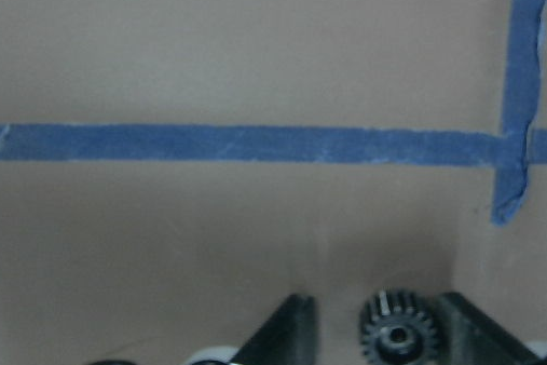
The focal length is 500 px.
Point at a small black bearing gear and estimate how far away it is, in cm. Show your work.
Location: (398, 330)
Edge pixels: (360, 336), (435, 327)
Apparent span = √((435 - 360)² + (336 - 327)²) = 76 px
Physical span ≈ 2.1 cm
Depth = focal length × physical span / apparent span = 500 × 2.1 / 76 = 13.8 cm
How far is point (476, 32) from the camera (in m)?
0.131
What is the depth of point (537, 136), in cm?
13.7
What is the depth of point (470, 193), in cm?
14.0
